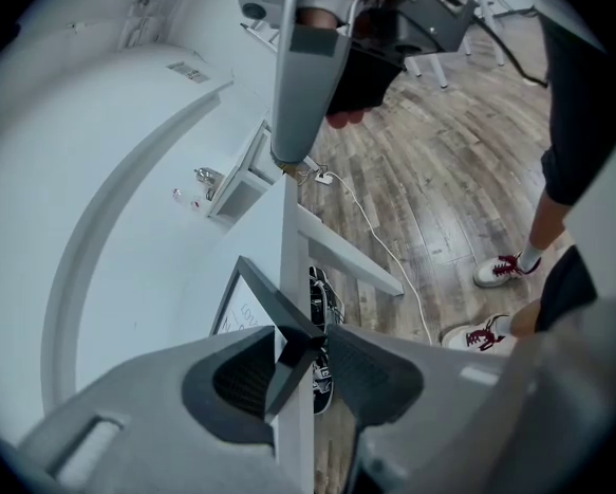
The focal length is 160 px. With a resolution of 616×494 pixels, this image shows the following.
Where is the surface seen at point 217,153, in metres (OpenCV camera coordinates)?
(-0.927, -0.964, 1.365)

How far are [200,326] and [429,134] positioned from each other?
151.2 cm

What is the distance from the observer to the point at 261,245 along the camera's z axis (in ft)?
0.587

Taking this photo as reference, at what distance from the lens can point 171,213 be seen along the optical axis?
36.11 inches

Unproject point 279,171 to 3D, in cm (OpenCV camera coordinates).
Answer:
(-38.2, -102.0, 202.0)

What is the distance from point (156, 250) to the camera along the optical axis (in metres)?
0.785

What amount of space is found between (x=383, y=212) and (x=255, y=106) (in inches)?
115.12

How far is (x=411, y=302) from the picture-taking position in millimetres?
651

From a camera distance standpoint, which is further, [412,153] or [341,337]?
[412,153]

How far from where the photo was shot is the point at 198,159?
1188 mm

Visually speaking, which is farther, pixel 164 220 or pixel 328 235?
pixel 164 220

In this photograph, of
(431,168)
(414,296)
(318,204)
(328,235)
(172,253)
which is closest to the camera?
(328,235)

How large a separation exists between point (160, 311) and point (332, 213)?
1359 millimetres

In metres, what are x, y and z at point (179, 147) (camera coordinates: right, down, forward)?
(-1.159, -0.911, 1.058)

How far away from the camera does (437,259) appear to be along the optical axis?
0.629 metres

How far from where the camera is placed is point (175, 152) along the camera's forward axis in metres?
1.026

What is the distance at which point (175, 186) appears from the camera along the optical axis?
3.218 feet

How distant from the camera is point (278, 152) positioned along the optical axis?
0.091 meters

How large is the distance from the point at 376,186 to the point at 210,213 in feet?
4.040

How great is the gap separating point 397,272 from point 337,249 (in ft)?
1.981

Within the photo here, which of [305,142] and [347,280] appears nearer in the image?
[305,142]

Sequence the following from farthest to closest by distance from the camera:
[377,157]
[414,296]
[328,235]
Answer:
[377,157] > [414,296] > [328,235]

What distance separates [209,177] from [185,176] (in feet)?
0.797
